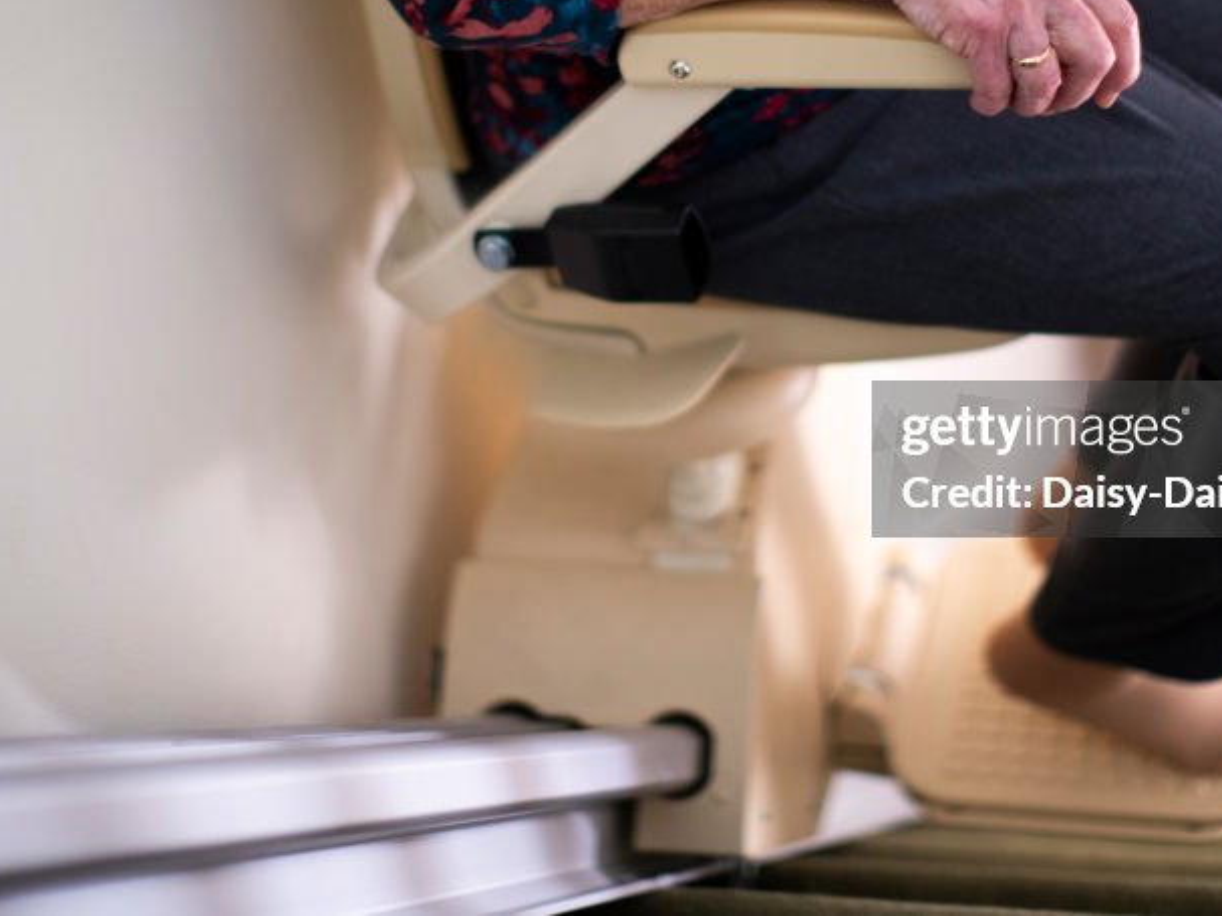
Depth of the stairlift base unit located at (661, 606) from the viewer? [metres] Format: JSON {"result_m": 1.940}
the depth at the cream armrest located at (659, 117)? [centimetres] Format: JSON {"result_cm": 161.3}
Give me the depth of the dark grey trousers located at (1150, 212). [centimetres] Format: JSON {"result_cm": 167.3}
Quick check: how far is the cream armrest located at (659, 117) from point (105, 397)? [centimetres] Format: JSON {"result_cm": 32.9}
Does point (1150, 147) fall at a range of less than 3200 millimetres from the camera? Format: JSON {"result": true}
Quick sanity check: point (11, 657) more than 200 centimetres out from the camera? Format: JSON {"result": false}
